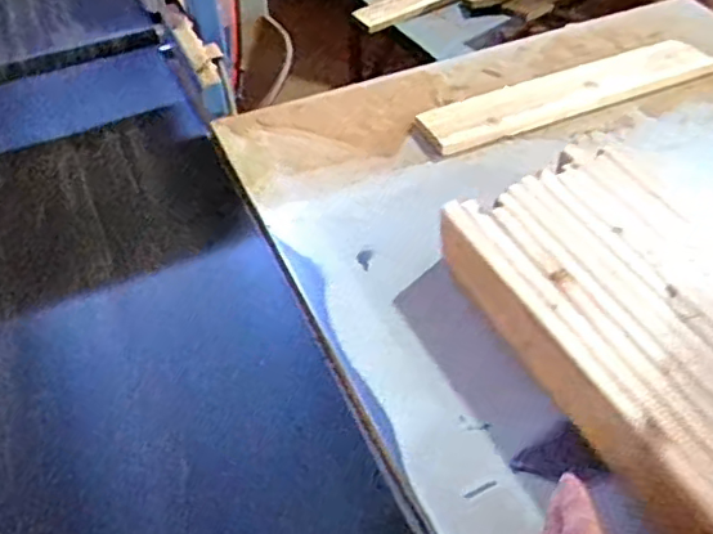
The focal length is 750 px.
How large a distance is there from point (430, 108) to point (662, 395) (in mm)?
544

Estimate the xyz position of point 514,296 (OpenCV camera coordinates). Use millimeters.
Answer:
(150, 28, 717)

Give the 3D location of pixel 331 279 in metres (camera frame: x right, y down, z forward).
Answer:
(-0.028, 0.014, 0.843)

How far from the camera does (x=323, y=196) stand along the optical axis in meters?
0.930

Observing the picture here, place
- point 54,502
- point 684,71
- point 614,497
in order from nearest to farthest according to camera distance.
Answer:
point 614,497 → point 54,502 → point 684,71

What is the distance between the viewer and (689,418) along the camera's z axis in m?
0.624

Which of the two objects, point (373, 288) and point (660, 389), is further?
point (373, 288)

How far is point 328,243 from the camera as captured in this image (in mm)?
875

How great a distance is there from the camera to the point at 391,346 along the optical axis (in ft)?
2.556

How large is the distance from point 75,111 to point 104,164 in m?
0.135

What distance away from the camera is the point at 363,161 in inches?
38.76

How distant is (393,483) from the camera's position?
2.225 ft

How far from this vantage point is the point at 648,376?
25.70 inches

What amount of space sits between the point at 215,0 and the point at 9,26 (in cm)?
34.6

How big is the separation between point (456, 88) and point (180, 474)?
67.8cm

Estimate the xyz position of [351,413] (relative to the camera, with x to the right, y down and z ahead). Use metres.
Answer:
(-0.004, 0.143, 0.729)

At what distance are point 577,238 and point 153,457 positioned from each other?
47.0 cm

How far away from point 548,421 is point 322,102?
55.3 cm

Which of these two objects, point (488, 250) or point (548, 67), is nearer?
point (488, 250)

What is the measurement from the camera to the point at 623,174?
859 mm

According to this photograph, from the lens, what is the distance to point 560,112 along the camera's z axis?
103.0 cm

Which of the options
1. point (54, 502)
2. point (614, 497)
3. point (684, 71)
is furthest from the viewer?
point (684, 71)

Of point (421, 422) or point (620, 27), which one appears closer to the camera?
point (421, 422)
